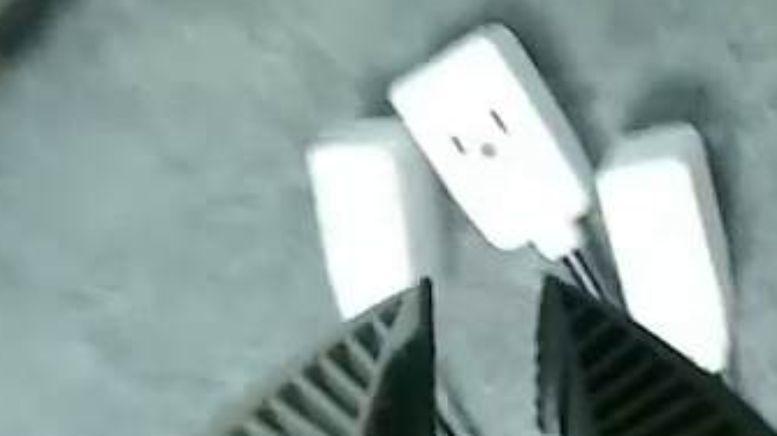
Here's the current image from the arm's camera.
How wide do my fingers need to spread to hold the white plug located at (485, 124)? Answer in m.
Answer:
approximately 0.033 meters
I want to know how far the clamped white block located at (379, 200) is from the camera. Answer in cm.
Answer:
approximately 25.0 centimeters
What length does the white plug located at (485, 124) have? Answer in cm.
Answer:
approximately 5.8 centimeters
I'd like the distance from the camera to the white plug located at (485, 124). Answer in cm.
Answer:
approximately 24.8 centimeters
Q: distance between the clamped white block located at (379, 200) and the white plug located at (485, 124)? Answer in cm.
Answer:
approximately 3.2 centimeters
